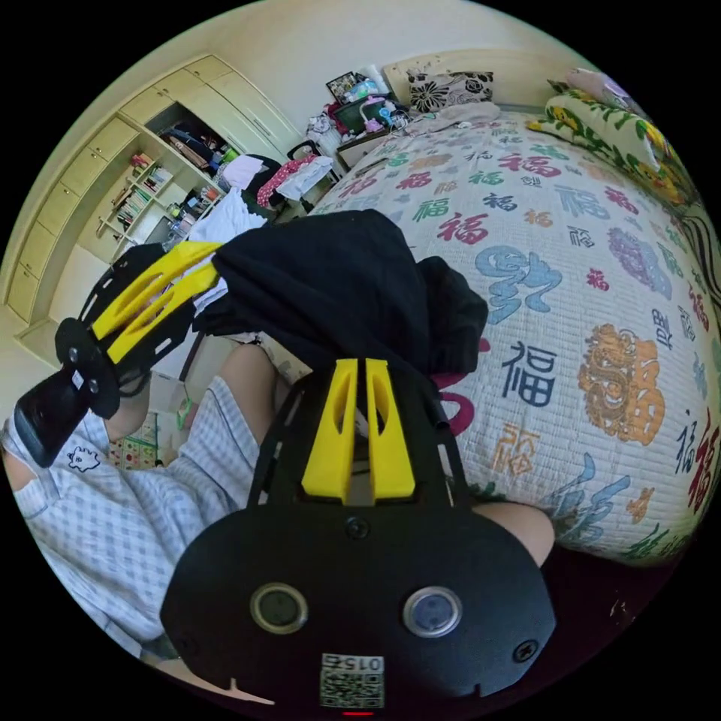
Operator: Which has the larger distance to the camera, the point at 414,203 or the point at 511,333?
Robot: point at 414,203
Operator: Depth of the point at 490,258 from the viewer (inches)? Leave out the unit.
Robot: 14.7
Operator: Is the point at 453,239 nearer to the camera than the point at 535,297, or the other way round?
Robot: point at 535,297
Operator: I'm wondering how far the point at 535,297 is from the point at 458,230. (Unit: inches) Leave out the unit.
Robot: 10.8
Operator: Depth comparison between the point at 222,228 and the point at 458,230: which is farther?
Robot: point at 222,228
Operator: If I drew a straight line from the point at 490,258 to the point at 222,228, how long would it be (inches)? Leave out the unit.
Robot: 32.6
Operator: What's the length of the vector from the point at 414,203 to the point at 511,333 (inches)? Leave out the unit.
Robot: 22.3
